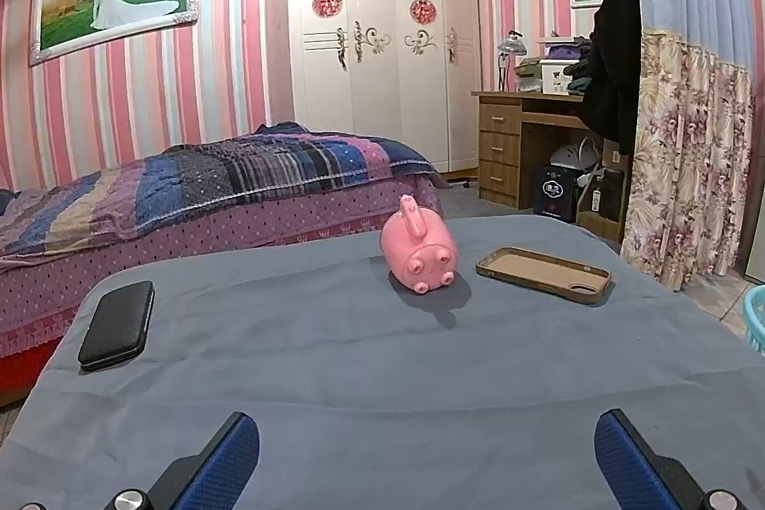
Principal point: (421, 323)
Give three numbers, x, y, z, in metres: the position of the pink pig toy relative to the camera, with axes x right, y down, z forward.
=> (-0.003, -0.050, 0.409)
